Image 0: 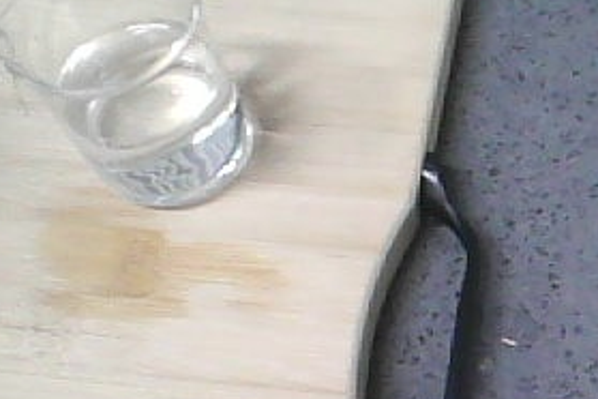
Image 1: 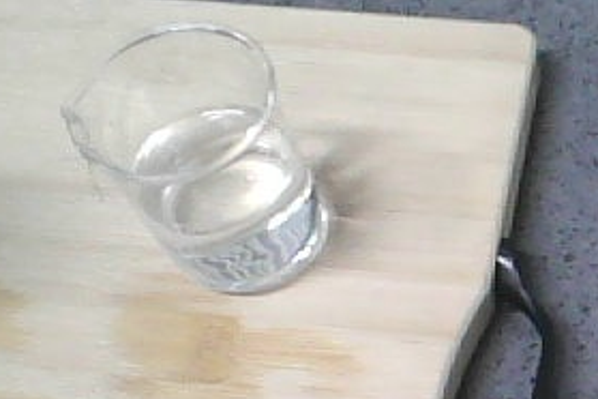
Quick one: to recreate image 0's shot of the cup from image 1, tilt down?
Yes
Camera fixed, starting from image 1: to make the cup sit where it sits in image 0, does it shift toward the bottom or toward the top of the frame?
Toward the top
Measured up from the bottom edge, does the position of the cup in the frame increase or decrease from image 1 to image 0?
Increase
